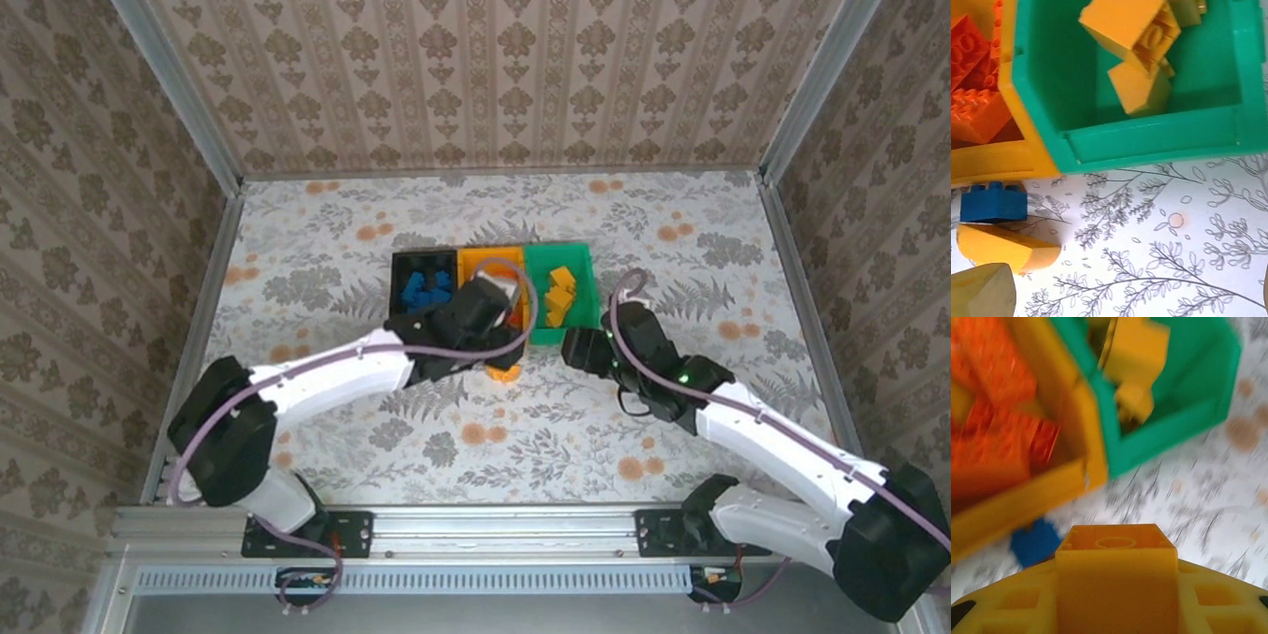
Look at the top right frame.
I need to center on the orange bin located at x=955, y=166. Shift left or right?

Left

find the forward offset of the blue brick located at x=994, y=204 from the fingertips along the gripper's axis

12.6 centimetres

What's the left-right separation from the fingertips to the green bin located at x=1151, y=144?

Right: 0.8 centimetres

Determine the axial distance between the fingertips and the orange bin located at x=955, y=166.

14.3 centimetres

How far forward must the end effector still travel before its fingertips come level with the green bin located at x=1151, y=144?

10.5 centimetres

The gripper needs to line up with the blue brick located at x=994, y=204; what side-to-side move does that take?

Left: 9.1 centimetres

